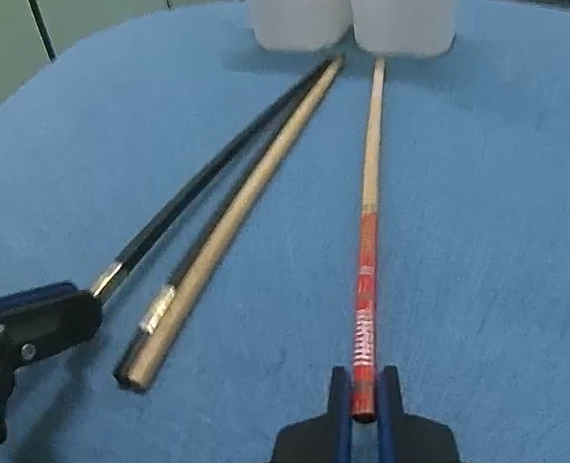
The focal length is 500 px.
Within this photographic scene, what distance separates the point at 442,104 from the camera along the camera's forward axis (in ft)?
0.820

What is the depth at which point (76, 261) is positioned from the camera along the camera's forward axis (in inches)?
8.32

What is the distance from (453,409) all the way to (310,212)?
0.335 feet

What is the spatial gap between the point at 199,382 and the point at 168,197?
103 millimetres

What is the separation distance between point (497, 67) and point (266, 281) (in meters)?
0.204

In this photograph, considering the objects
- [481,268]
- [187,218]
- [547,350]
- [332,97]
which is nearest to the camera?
[547,350]

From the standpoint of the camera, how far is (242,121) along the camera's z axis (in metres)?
0.268

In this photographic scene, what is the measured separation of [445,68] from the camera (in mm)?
280

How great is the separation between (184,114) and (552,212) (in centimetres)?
21.0

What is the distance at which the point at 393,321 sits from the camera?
15.8cm

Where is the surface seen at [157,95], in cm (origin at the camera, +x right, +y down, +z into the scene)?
(-8.8, -9.2, 31.9)

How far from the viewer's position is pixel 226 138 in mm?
259

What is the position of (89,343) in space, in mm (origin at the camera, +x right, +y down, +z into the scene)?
(-76, 41, 176)

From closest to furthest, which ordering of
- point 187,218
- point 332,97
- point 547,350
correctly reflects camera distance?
point 547,350, point 187,218, point 332,97

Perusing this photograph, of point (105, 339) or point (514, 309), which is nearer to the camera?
point (514, 309)

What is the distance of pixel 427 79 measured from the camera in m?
0.272

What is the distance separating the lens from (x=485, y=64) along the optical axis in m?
0.280

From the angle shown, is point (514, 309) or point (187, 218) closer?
point (514, 309)

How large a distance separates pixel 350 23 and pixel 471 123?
0.466 ft

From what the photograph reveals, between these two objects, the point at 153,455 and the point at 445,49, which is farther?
the point at 445,49

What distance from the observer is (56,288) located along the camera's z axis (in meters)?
0.162

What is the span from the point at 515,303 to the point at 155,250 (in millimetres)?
143

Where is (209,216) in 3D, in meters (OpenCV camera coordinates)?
(-0.033, -0.007, 0.215)
